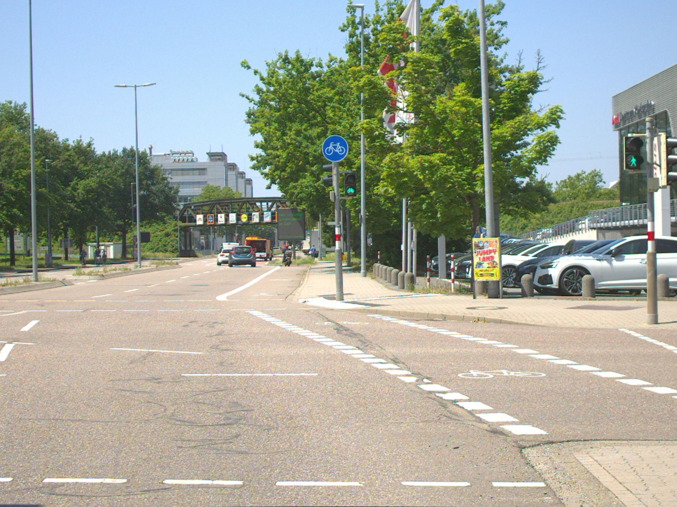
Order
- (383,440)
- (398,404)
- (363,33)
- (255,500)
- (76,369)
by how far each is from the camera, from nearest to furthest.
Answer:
(255,500), (383,440), (398,404), (76,369), (363,33)

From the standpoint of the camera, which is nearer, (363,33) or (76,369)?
(76,369)

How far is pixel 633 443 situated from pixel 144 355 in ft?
28.0

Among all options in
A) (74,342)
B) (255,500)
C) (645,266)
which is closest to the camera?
(255,500)

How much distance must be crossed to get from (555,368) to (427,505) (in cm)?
782

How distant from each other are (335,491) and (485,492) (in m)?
0.87

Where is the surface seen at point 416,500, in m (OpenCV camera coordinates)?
(0.44, 1.38, 8.14)

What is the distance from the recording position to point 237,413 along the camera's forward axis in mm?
11857

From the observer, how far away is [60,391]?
13.6m

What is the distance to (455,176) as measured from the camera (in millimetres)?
32165

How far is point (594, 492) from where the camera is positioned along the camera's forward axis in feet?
27.5

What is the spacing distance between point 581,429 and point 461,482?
8.19 ft

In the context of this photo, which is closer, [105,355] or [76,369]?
[76,369]

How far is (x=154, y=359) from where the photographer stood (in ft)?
55.5

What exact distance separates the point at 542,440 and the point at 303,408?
250 centimetres

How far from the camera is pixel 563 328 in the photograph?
22.8 metres

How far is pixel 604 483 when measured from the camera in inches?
341

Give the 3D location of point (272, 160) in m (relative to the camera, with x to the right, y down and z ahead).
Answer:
(-3.59, -5.02, 78.75)

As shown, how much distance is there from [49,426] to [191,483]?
274 centimetres

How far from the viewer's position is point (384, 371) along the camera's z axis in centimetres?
1525

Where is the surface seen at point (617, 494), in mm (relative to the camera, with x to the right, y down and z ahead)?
(1601, 1375, 8317)

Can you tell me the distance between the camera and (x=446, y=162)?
32.3 m

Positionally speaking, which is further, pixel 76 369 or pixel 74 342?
pixel 74 342
